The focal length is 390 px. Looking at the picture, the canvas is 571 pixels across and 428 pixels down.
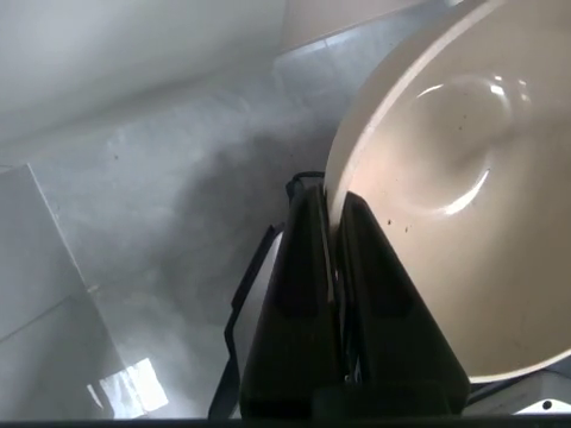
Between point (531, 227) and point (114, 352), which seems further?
point (114, 352)

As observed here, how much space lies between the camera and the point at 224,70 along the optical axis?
18.08 inches

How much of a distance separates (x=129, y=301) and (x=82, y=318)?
0.075 metres

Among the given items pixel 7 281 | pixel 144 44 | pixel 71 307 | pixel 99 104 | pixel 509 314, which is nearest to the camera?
pixel 509 314

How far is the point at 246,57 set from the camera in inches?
17.76

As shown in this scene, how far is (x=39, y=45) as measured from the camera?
25.4 cm

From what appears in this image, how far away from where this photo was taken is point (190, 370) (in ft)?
2.413

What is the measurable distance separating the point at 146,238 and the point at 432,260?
0.589 metres

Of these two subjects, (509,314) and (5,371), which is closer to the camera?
(509,314)

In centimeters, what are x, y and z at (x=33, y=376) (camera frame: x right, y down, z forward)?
(-31.8, 20.6, 49.5)

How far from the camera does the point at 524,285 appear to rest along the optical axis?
16.3 centimetres

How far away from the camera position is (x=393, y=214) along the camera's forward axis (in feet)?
0.542

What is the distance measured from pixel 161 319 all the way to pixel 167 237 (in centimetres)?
15.3

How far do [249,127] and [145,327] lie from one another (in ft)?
1.315

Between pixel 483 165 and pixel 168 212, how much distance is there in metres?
0.583

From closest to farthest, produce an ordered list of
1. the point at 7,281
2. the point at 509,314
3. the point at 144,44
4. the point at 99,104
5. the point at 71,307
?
1. the point at 509,314
2. the point at 144,44
3. the point at 99,104
4. the point at 7,281
5. the point at 71,307

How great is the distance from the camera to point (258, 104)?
0.663 meters

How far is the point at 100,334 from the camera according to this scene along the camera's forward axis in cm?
67.9

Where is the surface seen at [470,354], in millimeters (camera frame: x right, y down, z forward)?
(74, 56, 150)

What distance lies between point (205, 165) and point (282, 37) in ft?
0.952

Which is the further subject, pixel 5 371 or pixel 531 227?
pixel 5 371

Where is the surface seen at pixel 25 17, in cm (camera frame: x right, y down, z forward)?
(-14.5, -11.0, 22.1)

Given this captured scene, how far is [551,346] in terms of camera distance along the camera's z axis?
0.146m
